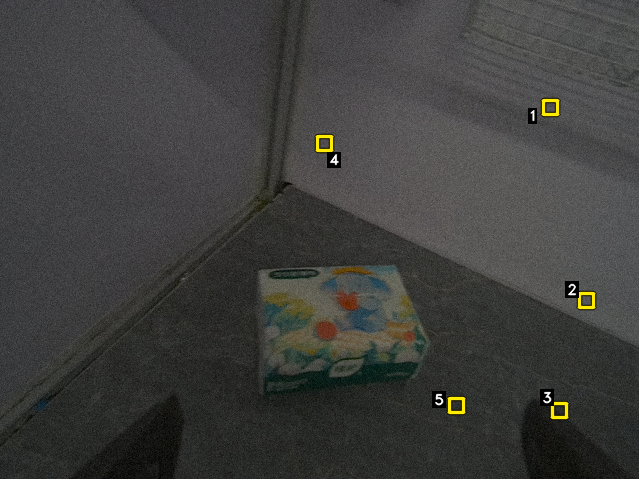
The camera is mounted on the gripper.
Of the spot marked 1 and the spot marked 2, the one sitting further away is the spot marked 2.
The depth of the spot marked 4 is 51 centimetres.
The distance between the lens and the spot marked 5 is 34 centimetres.
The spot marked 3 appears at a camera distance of 35 centimetres.
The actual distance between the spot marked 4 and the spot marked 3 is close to 40 centimetres.
